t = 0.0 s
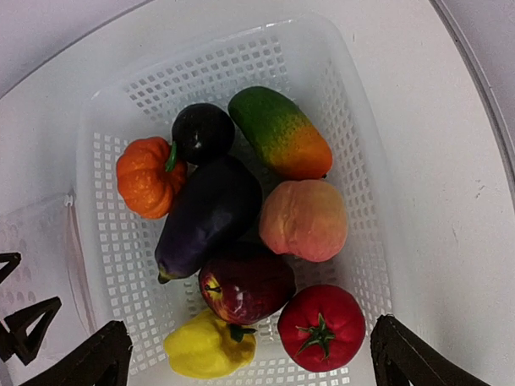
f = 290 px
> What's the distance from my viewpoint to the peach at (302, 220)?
8.7 inches
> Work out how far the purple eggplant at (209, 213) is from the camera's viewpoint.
9.7 inches
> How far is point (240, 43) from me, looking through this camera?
9.8 inches
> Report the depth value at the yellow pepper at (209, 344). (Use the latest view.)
9.1 inches
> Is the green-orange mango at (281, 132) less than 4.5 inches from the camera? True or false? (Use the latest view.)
false
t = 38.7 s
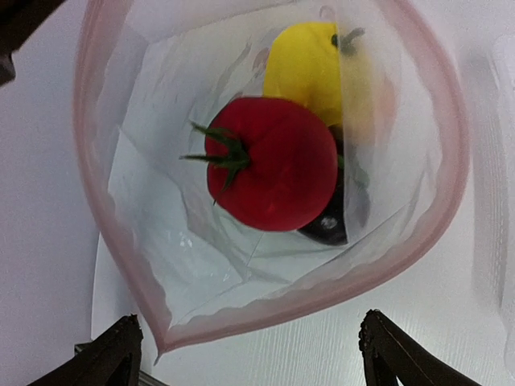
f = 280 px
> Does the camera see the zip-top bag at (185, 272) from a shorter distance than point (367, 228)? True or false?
false
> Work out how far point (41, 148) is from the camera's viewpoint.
16.1 inches
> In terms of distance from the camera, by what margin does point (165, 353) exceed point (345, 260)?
3.4 inches
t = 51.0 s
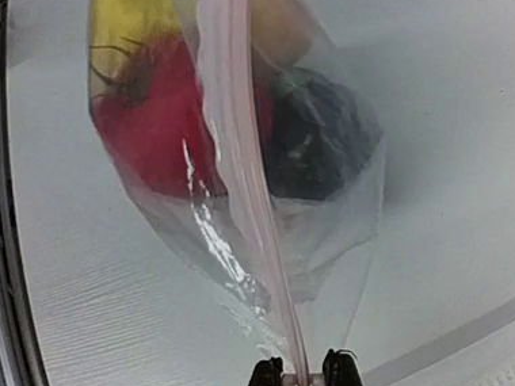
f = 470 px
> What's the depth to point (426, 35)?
20.4 inches
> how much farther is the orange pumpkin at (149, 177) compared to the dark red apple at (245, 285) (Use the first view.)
1.3 inches
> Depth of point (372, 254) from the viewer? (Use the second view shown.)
11.7 inches
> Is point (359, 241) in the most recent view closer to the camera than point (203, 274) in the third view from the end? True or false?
false
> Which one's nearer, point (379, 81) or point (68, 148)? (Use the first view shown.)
point (379, 81)
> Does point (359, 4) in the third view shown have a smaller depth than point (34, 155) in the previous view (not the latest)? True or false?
false
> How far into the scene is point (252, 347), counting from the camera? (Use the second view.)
13.3 inches
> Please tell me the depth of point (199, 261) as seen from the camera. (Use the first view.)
10.2 inches
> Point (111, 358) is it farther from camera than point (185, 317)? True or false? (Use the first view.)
false
